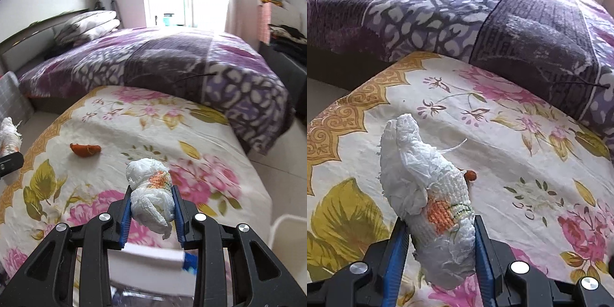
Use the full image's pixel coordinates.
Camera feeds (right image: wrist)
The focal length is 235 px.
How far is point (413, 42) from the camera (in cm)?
47.6
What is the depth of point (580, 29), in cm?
48.3
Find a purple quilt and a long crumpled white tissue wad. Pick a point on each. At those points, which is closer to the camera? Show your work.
Purple quilt: pixel (444, 10), depth: about 43.2 cm
Long crumpled white tissue wad: pixel (428, 196), depth: about 10.2 cm
Compare the depths: 10.2 < 43.2
Answer: long crumpled white tissue wad
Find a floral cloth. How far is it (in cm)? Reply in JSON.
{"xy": [520, 151], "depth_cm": 32.2}
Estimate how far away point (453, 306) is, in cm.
21.6
